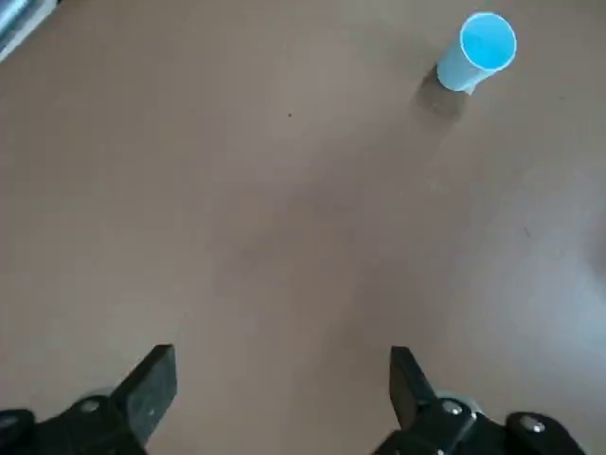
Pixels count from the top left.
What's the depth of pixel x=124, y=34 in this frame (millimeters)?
462 millimeters.
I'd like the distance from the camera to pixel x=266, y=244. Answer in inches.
19.1 inches.
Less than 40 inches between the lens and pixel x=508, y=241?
Yep.
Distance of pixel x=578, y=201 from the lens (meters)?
0.581 meters.
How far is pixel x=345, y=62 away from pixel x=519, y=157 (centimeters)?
30.6 centimeters.
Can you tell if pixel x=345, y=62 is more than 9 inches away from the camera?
Yep.
